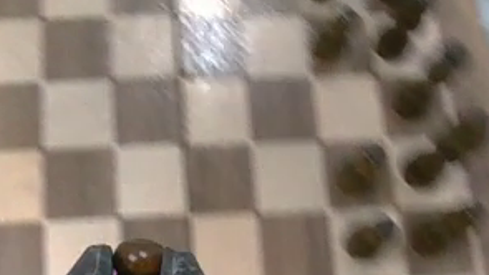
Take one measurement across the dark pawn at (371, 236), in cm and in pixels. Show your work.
True span ~ 2.2 cm
Endpoints: (348, 253), (393, 222)
Span in pixels = sqrt((393 - 348)**2 + (253 - 222)**2) = 55 px
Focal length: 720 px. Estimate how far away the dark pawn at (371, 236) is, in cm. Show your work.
Distance from the camera = focal length * true span / span in pixels = 720 * 2.2 / 55 = 28.8 cm
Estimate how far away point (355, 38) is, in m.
0.326
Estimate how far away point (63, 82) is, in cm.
30.8
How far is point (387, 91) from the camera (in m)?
0.319
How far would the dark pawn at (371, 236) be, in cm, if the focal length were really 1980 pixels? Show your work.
Distance from the camera = focal length * true span / span in pixels = 1980 * 2.2 / 55 = 79.2 cm
